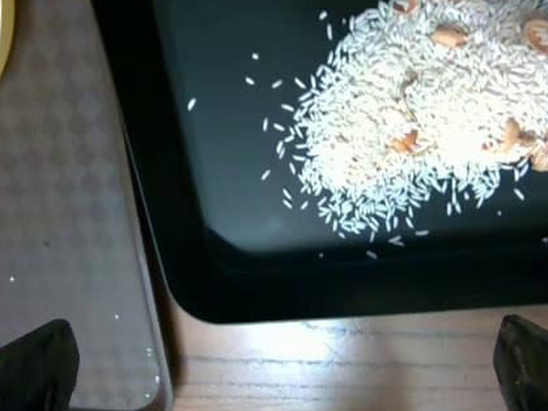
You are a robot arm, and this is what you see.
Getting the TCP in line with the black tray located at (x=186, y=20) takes 1.9 inches left and 2.6 inches up.
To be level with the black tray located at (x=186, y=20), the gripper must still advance 6.3 inches.
